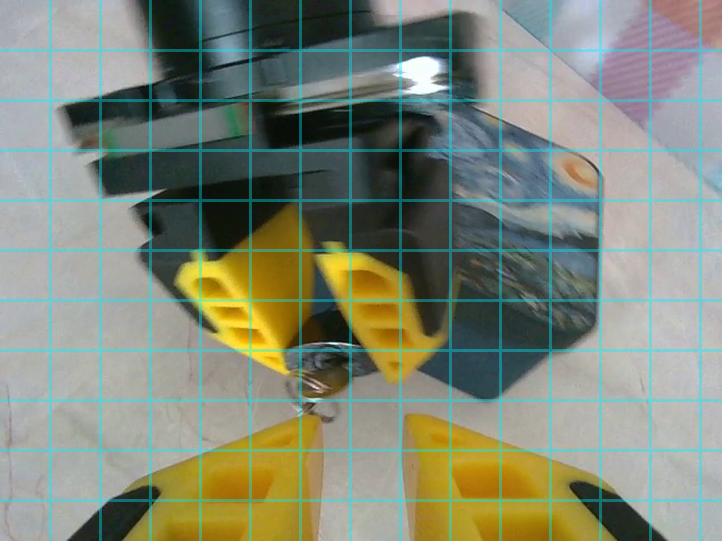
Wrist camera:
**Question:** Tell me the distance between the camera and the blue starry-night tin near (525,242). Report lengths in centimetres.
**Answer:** 19.6 cm

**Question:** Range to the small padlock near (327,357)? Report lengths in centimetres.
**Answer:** 13.5 cm

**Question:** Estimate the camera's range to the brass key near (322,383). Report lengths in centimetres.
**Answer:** 13.9 cm

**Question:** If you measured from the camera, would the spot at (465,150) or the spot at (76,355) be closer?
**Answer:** the spot at (76,355)

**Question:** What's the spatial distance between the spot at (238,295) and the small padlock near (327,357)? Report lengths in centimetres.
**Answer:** 3.5 cm

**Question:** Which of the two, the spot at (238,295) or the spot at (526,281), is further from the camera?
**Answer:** the spot at (526,281)

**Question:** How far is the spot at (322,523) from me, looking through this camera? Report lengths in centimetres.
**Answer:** 17.4 cm

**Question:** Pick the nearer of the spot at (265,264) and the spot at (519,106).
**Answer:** the spot at (265,264)

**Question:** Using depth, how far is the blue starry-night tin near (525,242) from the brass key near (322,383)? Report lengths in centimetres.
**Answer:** 11.3 cm

